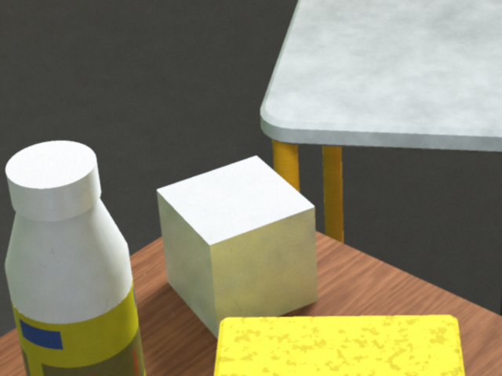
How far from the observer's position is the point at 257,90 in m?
2.42

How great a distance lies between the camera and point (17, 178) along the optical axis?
41.3 cm

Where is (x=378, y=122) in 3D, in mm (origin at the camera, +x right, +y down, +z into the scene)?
(138, -71, 1366)

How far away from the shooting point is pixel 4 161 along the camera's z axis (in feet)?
7.37

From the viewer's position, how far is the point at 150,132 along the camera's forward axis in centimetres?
230.2

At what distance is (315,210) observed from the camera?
2.06 meters

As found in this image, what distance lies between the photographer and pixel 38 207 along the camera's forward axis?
0.41m

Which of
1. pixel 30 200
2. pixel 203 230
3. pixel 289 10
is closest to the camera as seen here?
pixel 30 200

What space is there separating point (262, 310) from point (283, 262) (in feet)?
0.08

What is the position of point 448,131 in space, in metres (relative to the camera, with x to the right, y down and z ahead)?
(0.211, -0.060, 1.348)

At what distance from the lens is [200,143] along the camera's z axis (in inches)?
88.90

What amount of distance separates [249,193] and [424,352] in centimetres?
10.9

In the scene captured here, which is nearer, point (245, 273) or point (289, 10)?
point (245, 273)

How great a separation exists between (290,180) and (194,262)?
35.34 inches

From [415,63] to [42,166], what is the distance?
3.605 feet

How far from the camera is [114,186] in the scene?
2155mm

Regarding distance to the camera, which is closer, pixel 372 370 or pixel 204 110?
pixel 372 370
